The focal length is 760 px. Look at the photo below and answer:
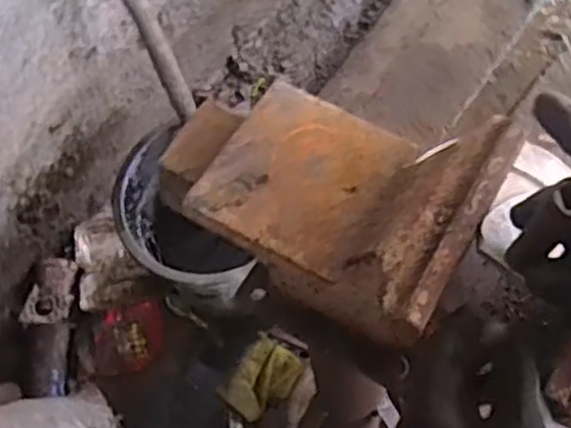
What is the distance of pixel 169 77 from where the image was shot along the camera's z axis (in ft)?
3.775

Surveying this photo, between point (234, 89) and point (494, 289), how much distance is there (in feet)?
3.859

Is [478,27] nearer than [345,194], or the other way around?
[345,194]

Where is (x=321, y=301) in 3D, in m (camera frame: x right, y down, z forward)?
(0.027, 0.066, 0.567)

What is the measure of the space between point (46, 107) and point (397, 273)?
937mm

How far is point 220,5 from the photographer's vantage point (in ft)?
4.942

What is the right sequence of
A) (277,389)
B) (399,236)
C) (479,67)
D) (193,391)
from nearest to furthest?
(399,236) < (277,389) < (193,391) < (479,67)

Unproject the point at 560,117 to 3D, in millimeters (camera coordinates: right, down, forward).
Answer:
(130, -46, 354)

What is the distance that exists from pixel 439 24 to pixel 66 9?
0.825 meters

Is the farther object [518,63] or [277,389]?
[518,63]

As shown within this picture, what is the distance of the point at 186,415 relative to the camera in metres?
1.305

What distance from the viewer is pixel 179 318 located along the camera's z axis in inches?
53.05

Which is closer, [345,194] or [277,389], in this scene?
[345,194]

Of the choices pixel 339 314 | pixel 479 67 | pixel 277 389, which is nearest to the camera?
pixel 339 314

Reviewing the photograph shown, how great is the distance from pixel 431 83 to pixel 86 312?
82.9cm

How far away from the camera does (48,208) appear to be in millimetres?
1361

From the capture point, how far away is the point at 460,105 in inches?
59.98

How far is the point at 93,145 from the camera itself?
4.498 feet

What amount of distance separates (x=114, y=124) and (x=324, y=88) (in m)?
0.440

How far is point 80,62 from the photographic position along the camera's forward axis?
4.073 feet

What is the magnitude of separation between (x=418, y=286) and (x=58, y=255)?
3.724ft

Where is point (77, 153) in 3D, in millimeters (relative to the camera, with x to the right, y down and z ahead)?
(-364, -106, 1343)

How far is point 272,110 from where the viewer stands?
1.691 feet
